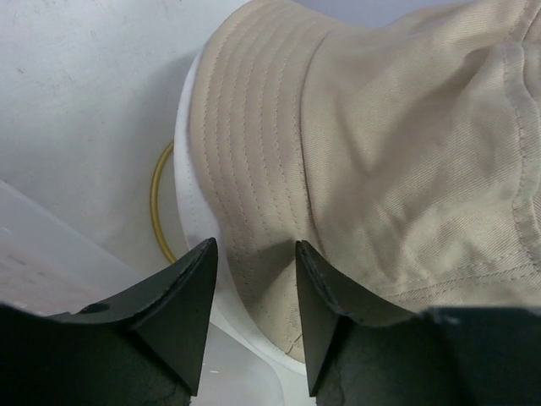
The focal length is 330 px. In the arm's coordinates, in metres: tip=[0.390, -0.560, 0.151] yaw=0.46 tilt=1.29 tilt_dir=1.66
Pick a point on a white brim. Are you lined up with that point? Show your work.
White brim: at (190, 169)
Going straight down, the gripper lands at: (257, 245)
Offset right in the image: about -0.028 m
Offset up in the image: about 0.031 m
Image right, in the arm's axes = (cos(yaw), sin(yaw)) = (cos(0.46), sin(0.46)) = (0.896, 0.444)
Image up, in the arm's axes = (-sin(yaw), cos(yaw)) = (-0.444, 0.896)
Move = offset right * image right + offset up * image up = -0.028 * (0.896, 0.444) + 0.031 * (-0.444, 0.896) = (-0.039, 0.015) m
New position = tip + move = (0.390, -0.560) + (-0.039, 0.015) = (0.351, -0.545) m
Distance to move = sqrt((-0.039)^2 + 0.015^2) = 0.042 m
Lined up (within 0.02 m)? 0.042 >= 0.02, so no
